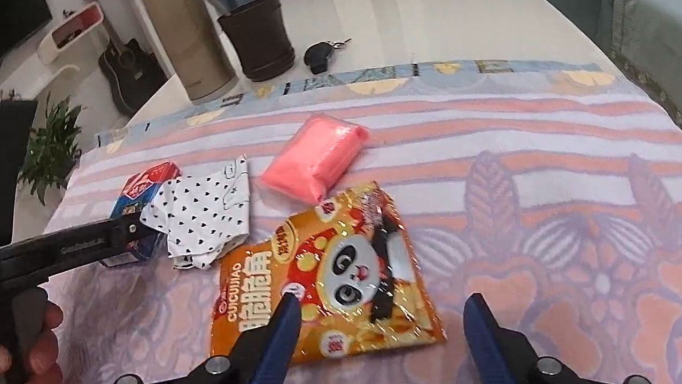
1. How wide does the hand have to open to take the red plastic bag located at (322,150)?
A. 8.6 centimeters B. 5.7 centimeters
B
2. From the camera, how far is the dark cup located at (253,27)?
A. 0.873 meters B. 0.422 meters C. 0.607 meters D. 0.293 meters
D
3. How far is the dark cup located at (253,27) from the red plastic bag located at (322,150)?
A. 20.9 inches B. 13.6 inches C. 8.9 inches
C
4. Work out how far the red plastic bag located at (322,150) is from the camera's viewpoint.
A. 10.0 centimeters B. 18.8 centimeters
B
